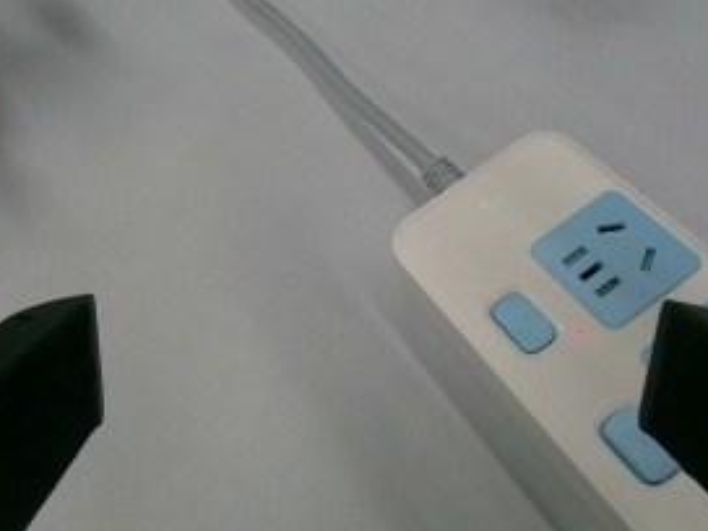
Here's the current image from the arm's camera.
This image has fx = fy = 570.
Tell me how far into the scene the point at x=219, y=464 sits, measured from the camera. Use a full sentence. In this image, the depth of the point at x=219, y=464 is roughly 0.191 metres.
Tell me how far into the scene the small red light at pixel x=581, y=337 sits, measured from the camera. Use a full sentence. In this image, the depth of the small red light at pixel x=581, y=337 is roughly 0.161 metres.
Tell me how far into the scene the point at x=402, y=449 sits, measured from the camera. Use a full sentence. In this image, the depth of the point at x=402, y=449 is roughly 0.183 metres.
